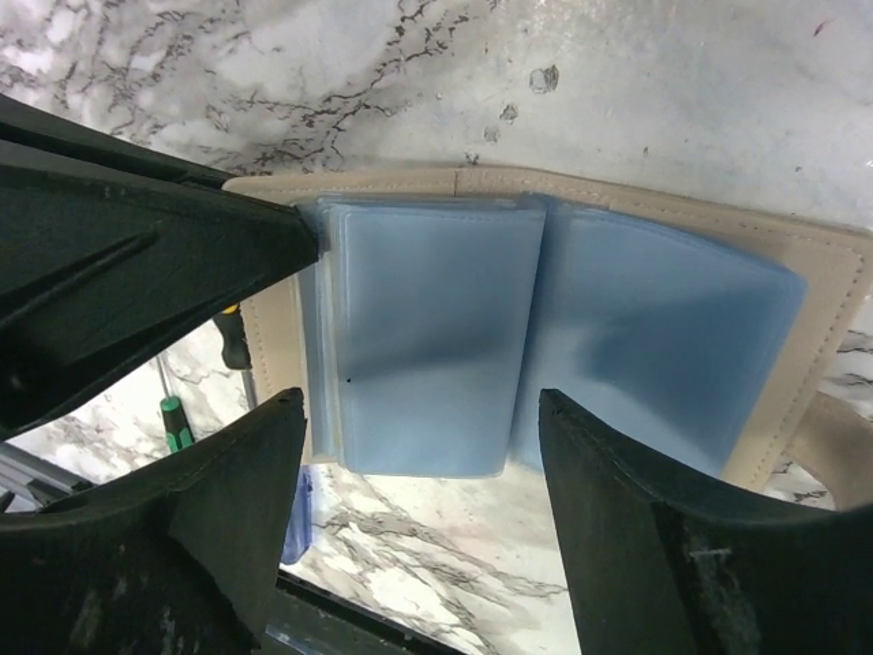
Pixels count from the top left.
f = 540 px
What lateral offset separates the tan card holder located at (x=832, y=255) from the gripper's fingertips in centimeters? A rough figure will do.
Right 9 cm
